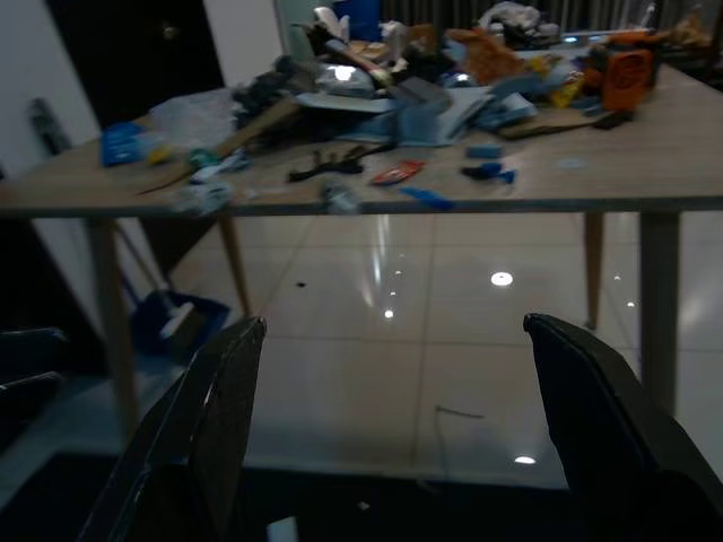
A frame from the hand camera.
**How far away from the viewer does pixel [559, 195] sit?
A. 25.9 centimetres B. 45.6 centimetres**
B.

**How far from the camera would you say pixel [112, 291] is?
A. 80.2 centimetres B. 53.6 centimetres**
A.

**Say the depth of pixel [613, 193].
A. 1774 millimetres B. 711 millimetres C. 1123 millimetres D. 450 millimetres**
D.

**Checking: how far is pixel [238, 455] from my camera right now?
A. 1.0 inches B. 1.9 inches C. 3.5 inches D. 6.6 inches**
C.

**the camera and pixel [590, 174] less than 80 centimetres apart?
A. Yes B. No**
A.

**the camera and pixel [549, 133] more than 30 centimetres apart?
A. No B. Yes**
B.

